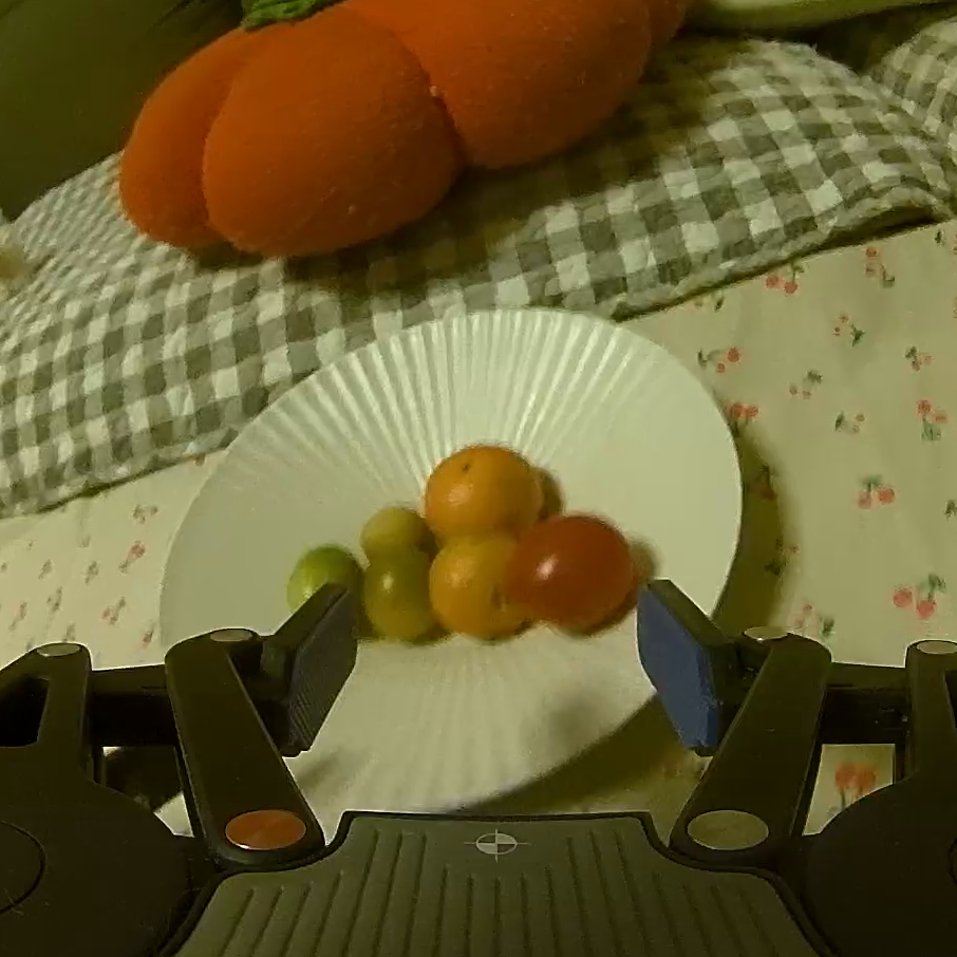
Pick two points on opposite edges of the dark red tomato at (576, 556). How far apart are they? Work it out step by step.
Real span ≈ 3.2 cm
Endpoints: (555, 622), (590, 517)
Apparent span = √((590 - 555)² + (622 - 517)²) = 111 px
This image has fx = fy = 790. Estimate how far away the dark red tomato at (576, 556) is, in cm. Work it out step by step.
Distance from the camera = focal length · real span / apparent span = 790 · 3.2 / 111 = 22.8 cm
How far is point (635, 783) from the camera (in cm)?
20.4
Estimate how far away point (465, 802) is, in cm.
18.1
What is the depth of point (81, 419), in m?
0.402
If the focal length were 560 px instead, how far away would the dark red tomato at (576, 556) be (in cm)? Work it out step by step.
Distance from the camera = focal length · real span / apparent span = 560 · 3.2 / 111 = 16.1 cm
